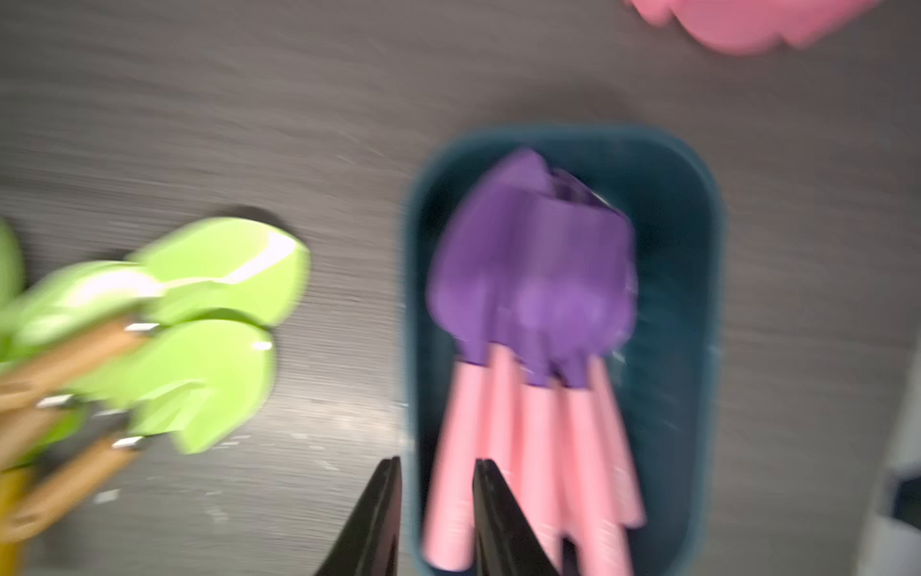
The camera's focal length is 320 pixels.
**Should the end effector go left or right so it's aligned with the dark blue storage box at <688, 299>? Return JSON.**
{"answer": "right"}

**How much approach distance remains between the fingertips and the dark blue storage box at <688, 299>? I need it in m. Return JSON.**
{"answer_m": 0.098}

**How big a vertical shift, in the gripper's frame, aims the gripper at the dark blue storage box at <688, 299>? I need it in m. Return JSON. Use signs: + is up.**
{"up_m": 0.003}

